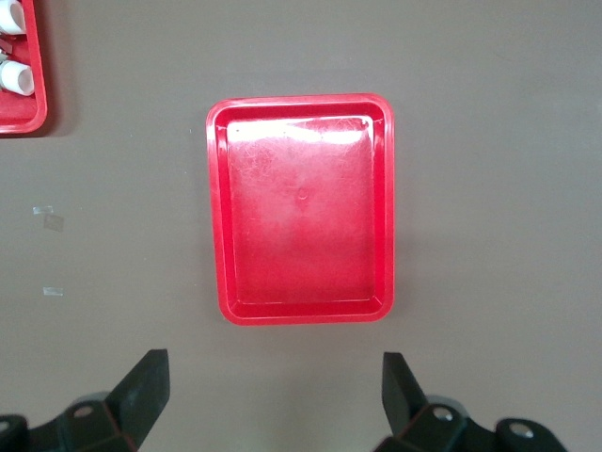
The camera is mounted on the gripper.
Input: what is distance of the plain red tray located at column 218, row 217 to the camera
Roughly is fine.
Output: 53 cm
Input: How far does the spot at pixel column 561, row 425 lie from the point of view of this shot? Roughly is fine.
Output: 61 cm
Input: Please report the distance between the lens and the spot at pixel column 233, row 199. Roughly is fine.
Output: 56 cm
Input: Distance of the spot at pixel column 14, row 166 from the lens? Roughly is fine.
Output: 55 cm
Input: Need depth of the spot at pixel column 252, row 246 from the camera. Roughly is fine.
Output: 57 cm
